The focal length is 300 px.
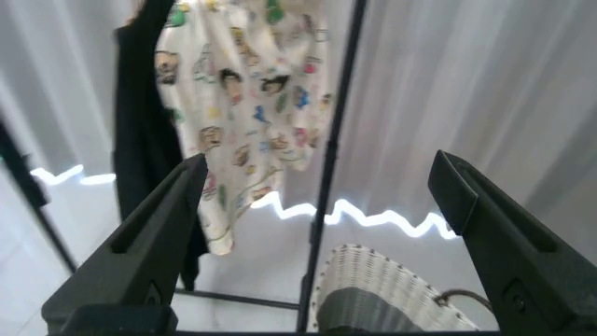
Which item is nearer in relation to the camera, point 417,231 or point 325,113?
point 325,113

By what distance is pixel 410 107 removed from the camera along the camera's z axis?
1.128 m

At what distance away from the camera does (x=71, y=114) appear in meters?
1.318

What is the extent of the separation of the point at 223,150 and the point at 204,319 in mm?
761

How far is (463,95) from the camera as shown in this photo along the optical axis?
1.076 m

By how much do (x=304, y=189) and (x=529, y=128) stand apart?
923 mm

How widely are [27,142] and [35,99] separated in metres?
0.264

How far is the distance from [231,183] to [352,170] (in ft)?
2.640

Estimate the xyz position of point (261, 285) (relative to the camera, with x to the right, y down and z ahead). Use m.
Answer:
(-0.137, 0.449, 1.170)

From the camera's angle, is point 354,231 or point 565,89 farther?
point 354,231

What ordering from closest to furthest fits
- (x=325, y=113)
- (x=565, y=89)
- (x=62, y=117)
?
(x=325, y=113) < (x=565, y=89) < (x=62, y=117)

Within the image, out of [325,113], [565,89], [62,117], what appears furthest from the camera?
[62,117]

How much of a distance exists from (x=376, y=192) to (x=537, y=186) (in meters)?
0.665

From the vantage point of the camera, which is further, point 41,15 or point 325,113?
point 41,15

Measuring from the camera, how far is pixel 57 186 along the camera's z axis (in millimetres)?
1394

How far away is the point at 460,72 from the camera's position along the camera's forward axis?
40.53 inches

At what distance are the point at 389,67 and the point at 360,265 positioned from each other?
67.9 centimetres

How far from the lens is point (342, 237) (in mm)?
1386

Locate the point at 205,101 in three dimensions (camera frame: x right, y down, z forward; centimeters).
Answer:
(-14.5, -10.8, 48.1)

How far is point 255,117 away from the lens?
0.621m

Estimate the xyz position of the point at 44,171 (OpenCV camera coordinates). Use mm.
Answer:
(-1246, 9, 1470)

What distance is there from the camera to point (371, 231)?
1424 millimetres

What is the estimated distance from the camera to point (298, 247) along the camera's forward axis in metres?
1.302
